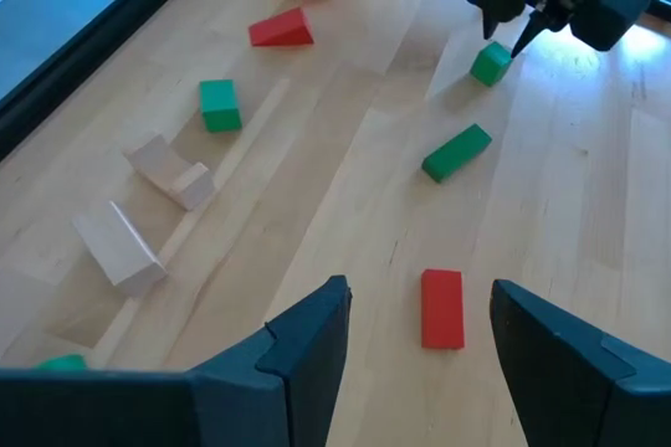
### Which half of the photo would you search to find the long green block near <455, 148>, right or left?
right

### Turn the image upside down: which of the flat red block near <441, 308> or the long green block near <455, 148> would now appear higher?
the flat red block

### Is the claim 'the long green block near <455, 148> is not on the left side of the photo' correct?
yes

